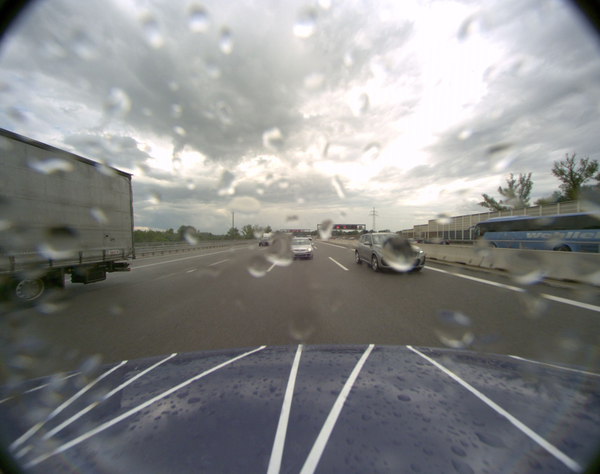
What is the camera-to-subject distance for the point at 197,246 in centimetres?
2887

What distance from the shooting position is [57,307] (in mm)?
5434

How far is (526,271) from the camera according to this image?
22.6 ft

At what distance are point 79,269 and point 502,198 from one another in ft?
244

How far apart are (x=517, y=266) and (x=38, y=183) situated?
46.3 ft

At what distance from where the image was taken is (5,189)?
4519 millimetres

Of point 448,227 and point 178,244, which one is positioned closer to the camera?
point 178,244

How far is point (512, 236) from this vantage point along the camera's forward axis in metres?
20.8

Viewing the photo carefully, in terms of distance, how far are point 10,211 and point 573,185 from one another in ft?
215

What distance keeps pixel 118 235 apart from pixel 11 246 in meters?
2.71

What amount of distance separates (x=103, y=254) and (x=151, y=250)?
15.6 metres

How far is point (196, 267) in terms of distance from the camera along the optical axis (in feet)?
39.7

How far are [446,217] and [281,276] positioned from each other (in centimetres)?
5378

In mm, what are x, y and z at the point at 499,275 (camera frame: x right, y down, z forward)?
(7198, 1302, 7633)

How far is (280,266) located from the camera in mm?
11945

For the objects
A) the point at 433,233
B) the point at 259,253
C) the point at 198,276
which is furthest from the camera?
the point at 433,233

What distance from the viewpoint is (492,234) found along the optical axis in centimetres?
2307

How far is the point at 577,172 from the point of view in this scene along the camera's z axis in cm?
3829

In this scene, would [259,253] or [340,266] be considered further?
[259,253]

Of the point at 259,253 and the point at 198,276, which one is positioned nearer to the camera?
the point at 198,276

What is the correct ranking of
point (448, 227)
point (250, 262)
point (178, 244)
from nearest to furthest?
1. point (250, 262)
2. point (178, 244)
3. point (448, 227)

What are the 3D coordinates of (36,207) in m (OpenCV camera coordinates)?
(-6.31, -0.76, 5.02)

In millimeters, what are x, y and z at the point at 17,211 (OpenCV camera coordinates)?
(-6238, -603, 4635)
